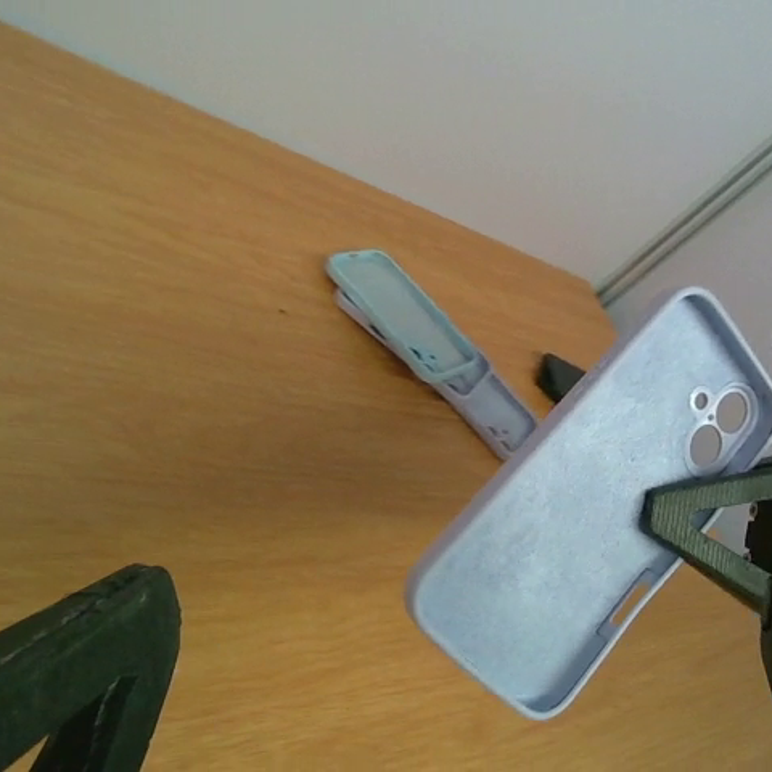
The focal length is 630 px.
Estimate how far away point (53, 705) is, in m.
0.07
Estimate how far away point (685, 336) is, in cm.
22.4
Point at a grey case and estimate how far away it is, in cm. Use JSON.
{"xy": [544, 570], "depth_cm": 21.3}
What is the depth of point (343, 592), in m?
0.39
